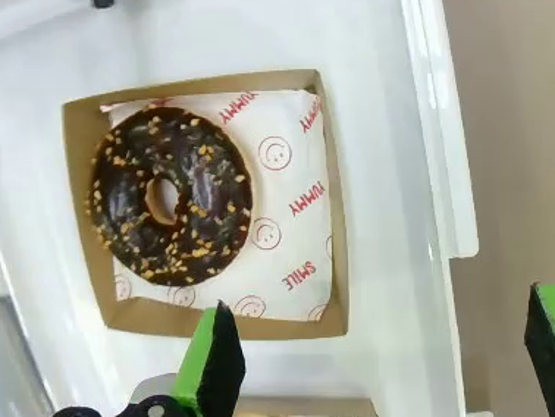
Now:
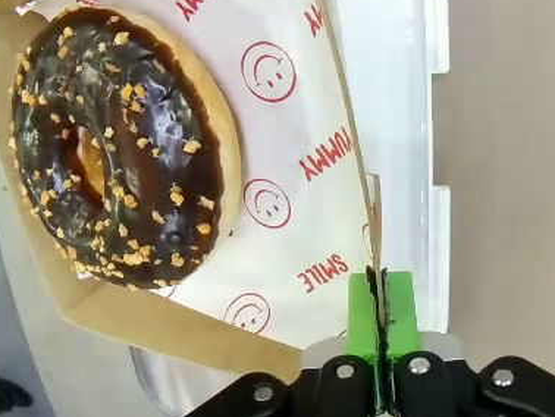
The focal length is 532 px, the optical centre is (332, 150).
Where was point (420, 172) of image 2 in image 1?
[447, 393]
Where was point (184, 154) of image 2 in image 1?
moved
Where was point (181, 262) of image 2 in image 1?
moved
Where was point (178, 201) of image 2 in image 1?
moved
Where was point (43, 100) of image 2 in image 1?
moved
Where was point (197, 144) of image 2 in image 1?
moved
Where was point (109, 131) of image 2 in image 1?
moved
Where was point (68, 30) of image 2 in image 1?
moved
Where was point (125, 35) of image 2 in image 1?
moved
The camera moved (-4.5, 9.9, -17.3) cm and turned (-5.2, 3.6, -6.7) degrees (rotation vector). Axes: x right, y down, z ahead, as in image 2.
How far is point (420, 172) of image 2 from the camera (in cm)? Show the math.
Match in image 1: (447, 393)
Lens distortion: too large to triangulate
Estimated depth: about 46.6 cm
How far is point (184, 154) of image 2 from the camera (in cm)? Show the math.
Match in image 1: it moved, so can't triangulate
Estimated depth: about 14.3 cm
